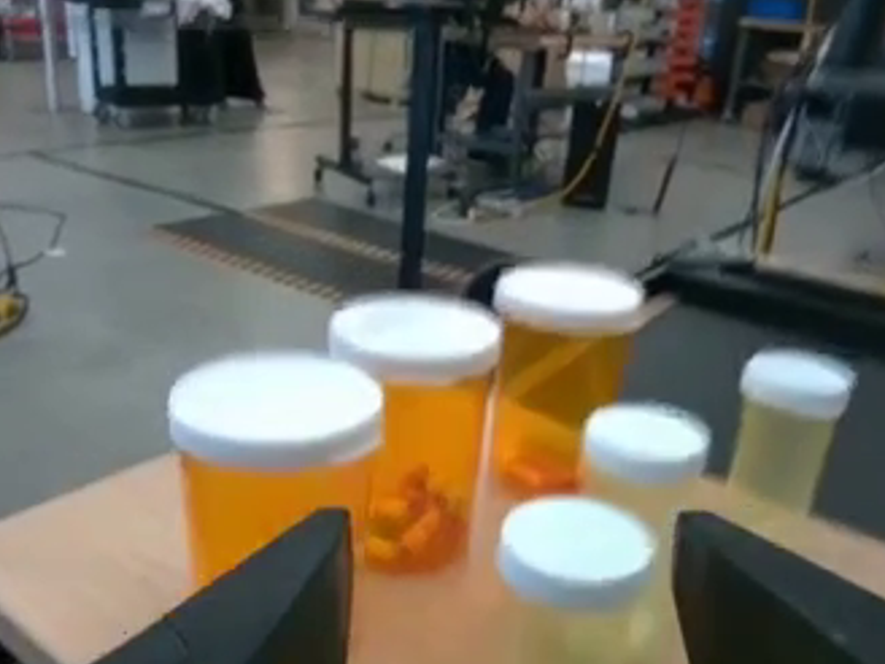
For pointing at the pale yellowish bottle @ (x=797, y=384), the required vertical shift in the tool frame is down.
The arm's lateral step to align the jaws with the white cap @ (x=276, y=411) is 4.4 cm to the left.
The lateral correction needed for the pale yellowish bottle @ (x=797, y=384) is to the right.
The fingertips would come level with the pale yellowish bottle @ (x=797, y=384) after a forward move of 11.9 cm.
